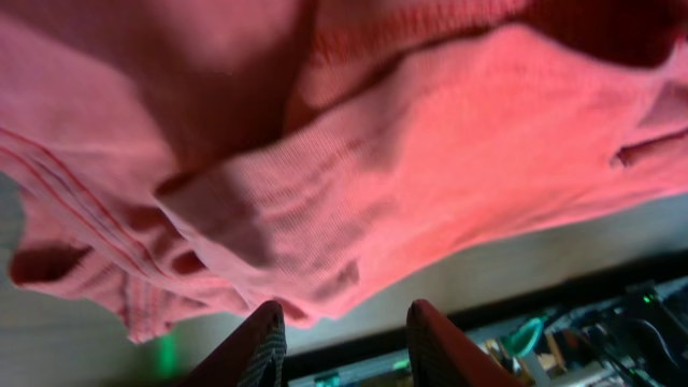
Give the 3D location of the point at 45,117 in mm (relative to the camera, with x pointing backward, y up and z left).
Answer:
(-78, 17, 68)

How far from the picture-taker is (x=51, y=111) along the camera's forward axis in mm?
77

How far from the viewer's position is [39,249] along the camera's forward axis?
120 millimetres

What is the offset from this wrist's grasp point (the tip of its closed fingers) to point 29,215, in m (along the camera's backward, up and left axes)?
(-0.012, 0.027, 0.098)

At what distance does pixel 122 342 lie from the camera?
21.6 cm

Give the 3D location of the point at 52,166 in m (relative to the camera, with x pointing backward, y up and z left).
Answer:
(-0.090, 0.007, 0.077)

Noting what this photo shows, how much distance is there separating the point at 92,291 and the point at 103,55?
4.12 inches

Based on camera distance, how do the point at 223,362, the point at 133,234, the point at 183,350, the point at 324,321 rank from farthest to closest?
1. the point at 324,321
2. the point at 183,350
3. the point at 133,234
4. the point at 223,362

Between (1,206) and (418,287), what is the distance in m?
0.249

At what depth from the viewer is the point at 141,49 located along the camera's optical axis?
0.230ft

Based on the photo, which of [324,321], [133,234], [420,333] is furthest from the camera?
[324,321]

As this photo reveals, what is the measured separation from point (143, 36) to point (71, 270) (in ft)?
0.324

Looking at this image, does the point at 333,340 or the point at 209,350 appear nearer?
the point at 209,350

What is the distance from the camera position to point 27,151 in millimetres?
85

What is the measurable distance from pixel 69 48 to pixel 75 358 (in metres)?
0.229

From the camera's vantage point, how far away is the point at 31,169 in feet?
0.292

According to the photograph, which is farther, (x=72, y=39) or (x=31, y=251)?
(x=31, y=251)

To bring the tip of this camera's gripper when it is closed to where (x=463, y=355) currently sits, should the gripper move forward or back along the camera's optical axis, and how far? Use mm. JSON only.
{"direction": "back", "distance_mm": 33}

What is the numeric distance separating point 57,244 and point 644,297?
51.9 cm

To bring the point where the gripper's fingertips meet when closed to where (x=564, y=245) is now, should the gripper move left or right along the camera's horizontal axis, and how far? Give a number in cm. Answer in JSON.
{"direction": "right", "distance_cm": 19.3}

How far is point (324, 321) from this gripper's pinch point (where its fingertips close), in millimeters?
197

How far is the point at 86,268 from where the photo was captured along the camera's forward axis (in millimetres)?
123

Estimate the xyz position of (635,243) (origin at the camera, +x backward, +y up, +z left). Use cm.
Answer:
(-35.9, -5.1, -30.1)

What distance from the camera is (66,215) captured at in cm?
10.0

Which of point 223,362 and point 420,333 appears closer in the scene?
point 223,362

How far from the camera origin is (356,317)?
0.960ft

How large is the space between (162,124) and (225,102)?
0.016 m
